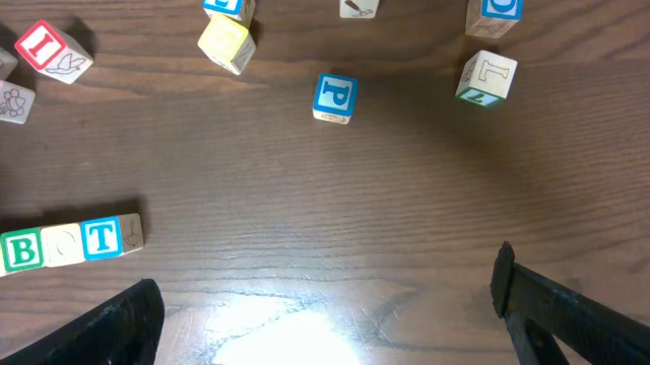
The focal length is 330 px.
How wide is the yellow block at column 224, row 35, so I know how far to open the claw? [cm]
Approx. 2.9 cm.
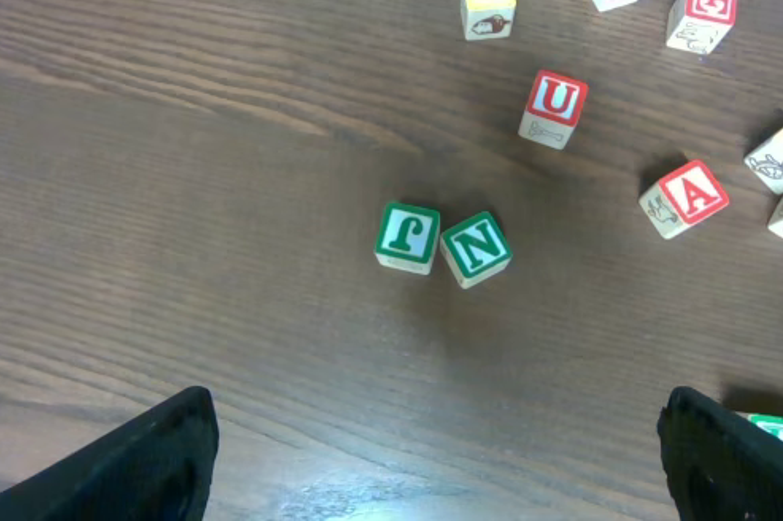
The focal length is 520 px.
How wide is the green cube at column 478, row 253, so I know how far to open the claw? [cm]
Approx. 3.2 cm.
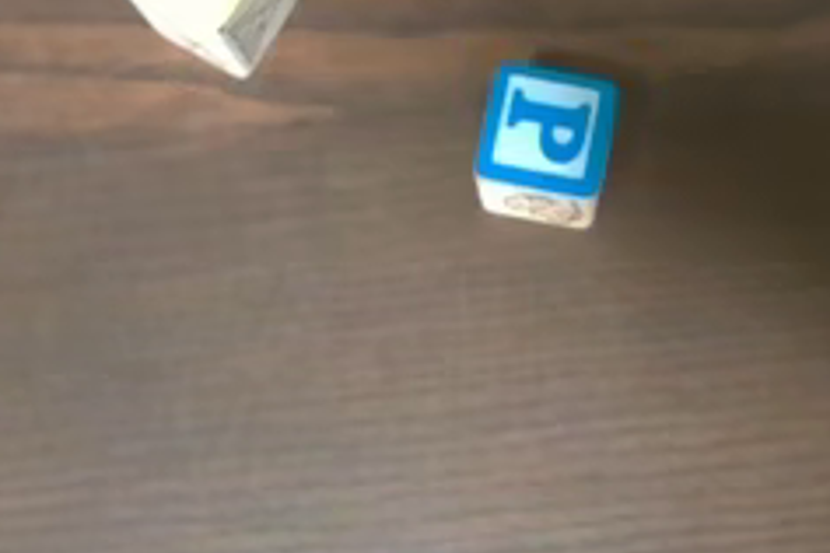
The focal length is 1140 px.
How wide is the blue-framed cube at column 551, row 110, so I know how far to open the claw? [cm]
Approx. 2.9 cm.
